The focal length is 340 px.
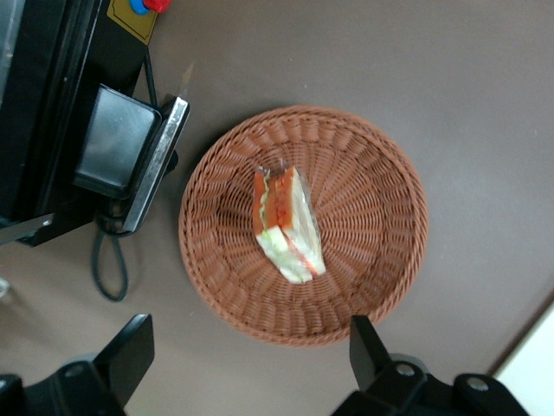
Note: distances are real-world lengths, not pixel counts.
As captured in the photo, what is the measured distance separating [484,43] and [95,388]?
49.9 cm

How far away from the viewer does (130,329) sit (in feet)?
0.42

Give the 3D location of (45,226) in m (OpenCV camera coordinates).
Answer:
(-0.229, 0.014, 0.326)

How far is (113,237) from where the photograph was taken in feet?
1.39

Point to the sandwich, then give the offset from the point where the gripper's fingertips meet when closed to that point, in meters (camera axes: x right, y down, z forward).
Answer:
(286, 224), offset (0.018, -0.041, 0.151)

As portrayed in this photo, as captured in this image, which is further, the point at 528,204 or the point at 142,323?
the point at 528,204

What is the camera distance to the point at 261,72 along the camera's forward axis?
408mm

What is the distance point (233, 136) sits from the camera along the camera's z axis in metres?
0.37

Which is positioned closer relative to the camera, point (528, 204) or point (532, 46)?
point (532, 46)

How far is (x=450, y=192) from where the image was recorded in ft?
1.45

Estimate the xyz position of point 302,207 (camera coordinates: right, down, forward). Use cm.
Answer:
(2.5, -0.6, 36.7)

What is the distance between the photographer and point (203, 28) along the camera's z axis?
0.40m

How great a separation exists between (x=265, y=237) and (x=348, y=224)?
14.5 centimetres

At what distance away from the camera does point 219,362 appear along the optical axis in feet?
1.61

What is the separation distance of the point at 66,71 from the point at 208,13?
0.18 metres

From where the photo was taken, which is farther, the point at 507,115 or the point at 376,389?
the point at 507,115

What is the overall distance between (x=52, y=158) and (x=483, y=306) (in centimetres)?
55.8

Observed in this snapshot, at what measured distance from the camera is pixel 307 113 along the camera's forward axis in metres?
0.37

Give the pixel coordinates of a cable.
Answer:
(124,272)
